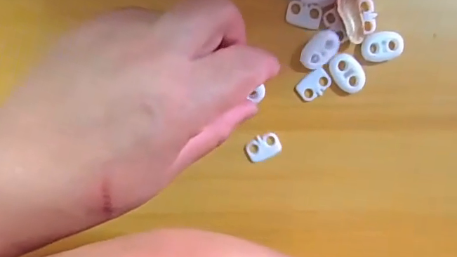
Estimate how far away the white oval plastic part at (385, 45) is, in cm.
22.6
